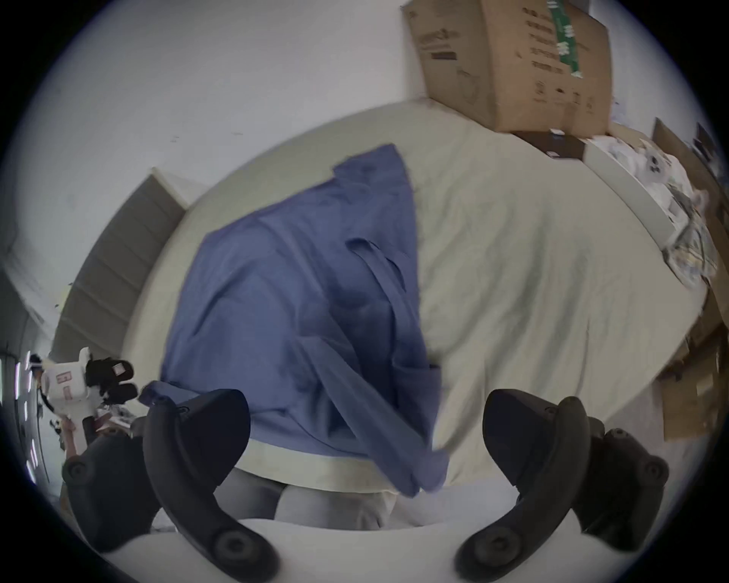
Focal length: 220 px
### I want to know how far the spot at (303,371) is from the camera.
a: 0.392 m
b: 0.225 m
b

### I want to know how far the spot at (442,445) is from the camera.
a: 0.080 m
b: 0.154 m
b

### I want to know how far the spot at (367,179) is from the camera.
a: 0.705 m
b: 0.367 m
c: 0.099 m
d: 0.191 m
b

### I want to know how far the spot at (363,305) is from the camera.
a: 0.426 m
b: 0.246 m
b

